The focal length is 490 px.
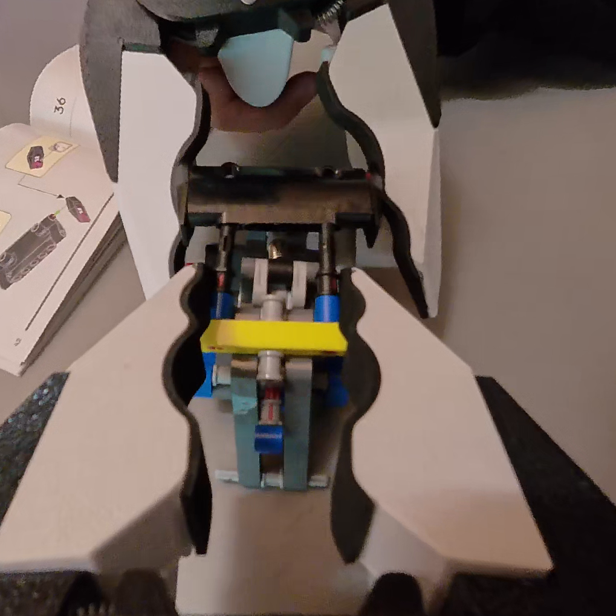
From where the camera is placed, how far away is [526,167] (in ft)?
0.84

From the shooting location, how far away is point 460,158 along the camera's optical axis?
10.35 inches

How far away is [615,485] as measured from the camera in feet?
0.56

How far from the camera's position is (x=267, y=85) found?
0.18 meters

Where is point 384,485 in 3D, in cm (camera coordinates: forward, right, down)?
(7.3, 1.1, 2.7)

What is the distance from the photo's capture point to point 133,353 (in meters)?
0.10

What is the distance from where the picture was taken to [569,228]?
234 mm

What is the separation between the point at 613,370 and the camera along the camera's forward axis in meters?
0.19

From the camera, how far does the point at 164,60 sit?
15.2 cm

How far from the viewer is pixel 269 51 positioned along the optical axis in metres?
0.17

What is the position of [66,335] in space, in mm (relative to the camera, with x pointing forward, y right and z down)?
(207, -108, 12)

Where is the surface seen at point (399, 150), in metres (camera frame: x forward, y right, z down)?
(0.163, 0.029, -0.051)
